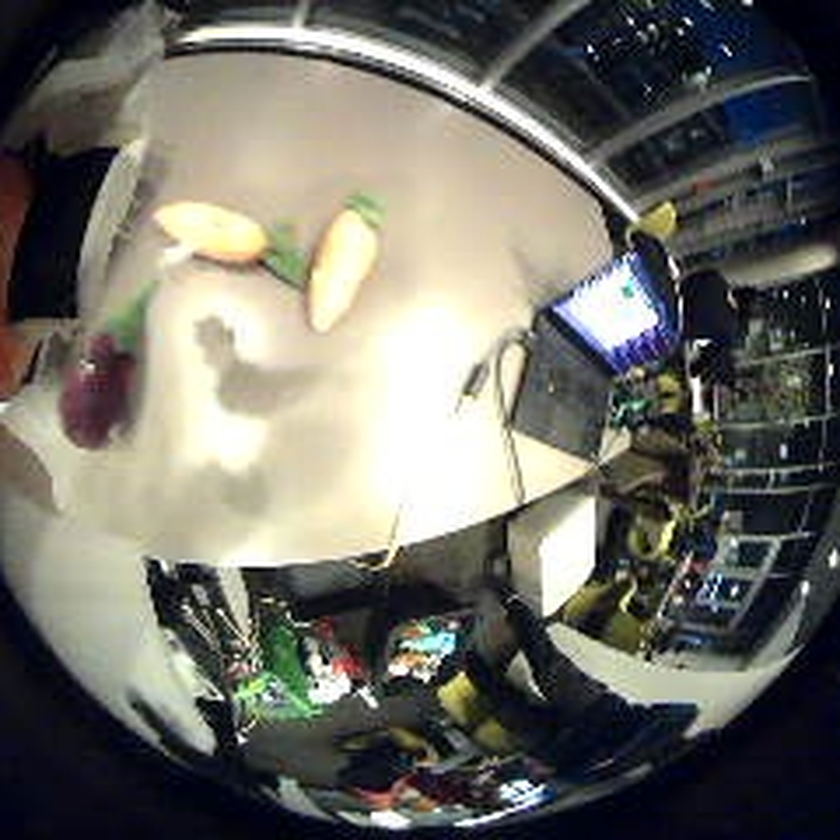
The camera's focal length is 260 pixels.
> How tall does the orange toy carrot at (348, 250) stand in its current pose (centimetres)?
In this pose, the height of the orange toy carrot at (348, 250) is 5.8 centimeters.
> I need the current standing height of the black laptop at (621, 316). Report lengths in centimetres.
The black laptop at (621, 316) stands 20.7 centimeters high.
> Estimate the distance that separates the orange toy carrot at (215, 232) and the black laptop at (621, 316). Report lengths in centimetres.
Taking depth into account, the orange toy carrot at (215, 232) and the black laptop at (621, 316) are 70.9 centimeters apart.
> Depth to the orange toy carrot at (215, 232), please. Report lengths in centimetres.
The z-distance from the camera to the orange toy carrot at (215, 232) is 22.7 centimeters.
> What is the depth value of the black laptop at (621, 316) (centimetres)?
The camera sees the black laptop at (621, 316) at a depth of 48.4 centimeters.
